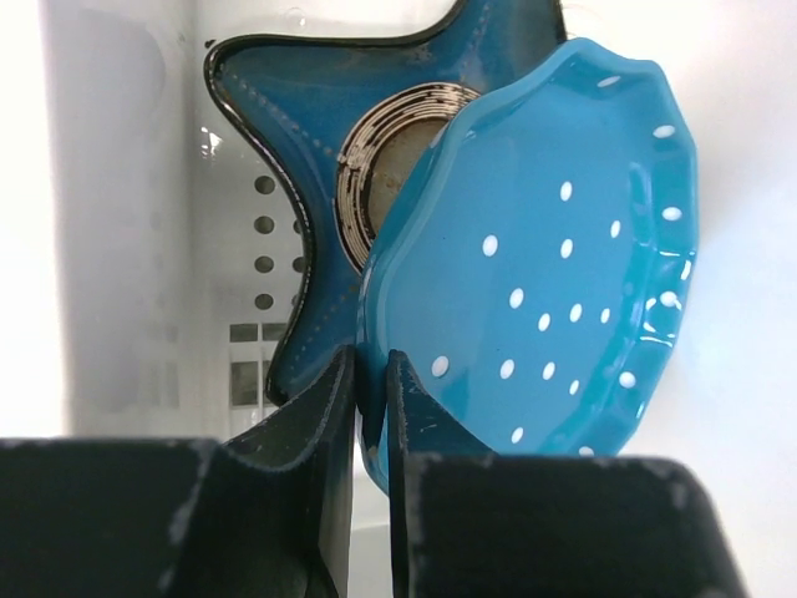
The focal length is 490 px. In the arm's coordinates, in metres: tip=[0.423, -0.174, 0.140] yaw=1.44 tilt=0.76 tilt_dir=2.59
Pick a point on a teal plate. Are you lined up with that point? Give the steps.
Teal plate: at (527, 274)
Where the gripper would land, going straight down: (377, 360)
Error right in the image ≈ 0.070 m
Error up in the image ≈ 0.019 m
Image right, in the arm's axes = (cos(yaw), sin(yaw)) = (cos(1.44), sin(1.44)) = (0.130, 0.991)
Image up, in the arm's axes = (-sin(yaw), cos(yaw)) = (-0.991, 0.130)
Move = error right × image right + error up × image up = 0.070 × (0.130, 0.991) + 0.019 × (-0.991, 0.130) = (-0.010, 0.072) m
Target = tip + move = (0.423, -0.174) + (-0.010, 0.072) = (0.413, -0.102) m
Length of the move = √((-0.010)² + 0.072²) = 0.073 m
Lined up (within 0.02 m)? 0.073 ≥ 0.02, so no
